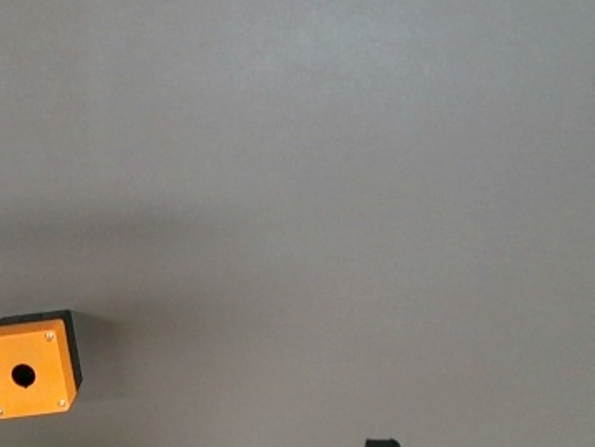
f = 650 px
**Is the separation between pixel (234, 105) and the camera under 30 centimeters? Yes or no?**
No

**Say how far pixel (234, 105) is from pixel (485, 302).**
31.3 centimeters

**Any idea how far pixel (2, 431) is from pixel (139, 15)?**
43.5 centimeters

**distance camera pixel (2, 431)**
62.8 centimeters

